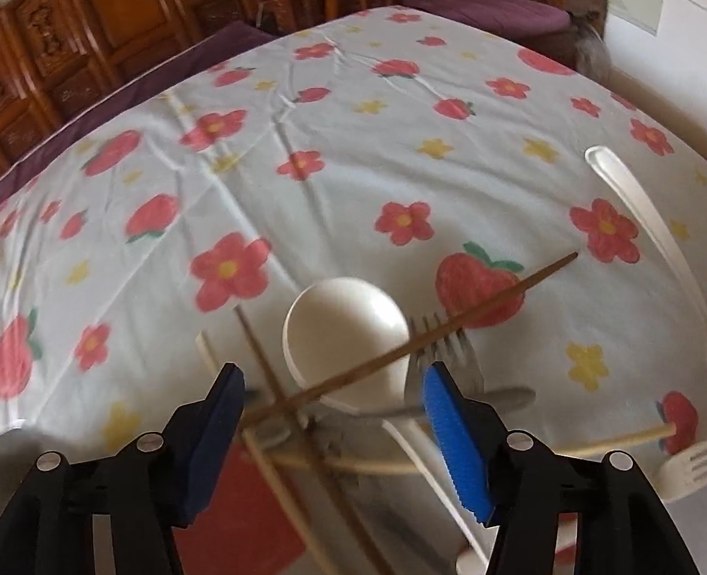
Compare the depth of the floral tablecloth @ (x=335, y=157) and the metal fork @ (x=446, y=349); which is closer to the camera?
the metal fork
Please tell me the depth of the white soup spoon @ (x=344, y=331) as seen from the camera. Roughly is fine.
17 cm
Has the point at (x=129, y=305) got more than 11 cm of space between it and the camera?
yes
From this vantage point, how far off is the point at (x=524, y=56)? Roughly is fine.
34 cm
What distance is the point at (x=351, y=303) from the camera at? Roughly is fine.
17 cm
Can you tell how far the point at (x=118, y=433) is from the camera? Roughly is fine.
16 cm
